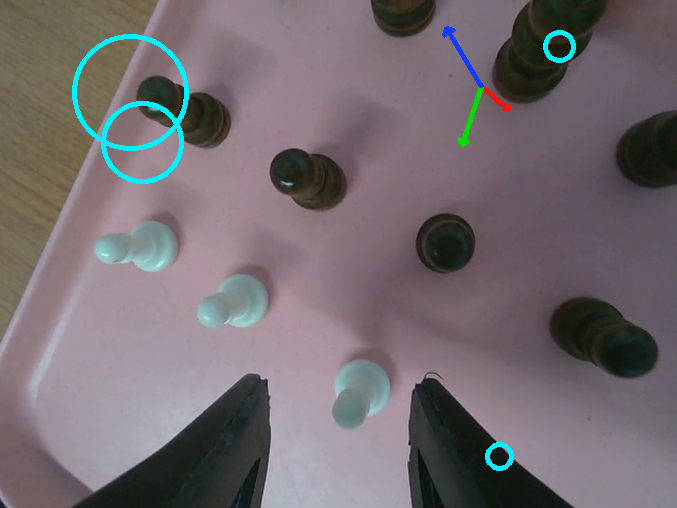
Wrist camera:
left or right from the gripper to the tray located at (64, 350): left
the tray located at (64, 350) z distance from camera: 5.6 inches
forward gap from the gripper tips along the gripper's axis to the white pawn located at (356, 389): 0.5 inches
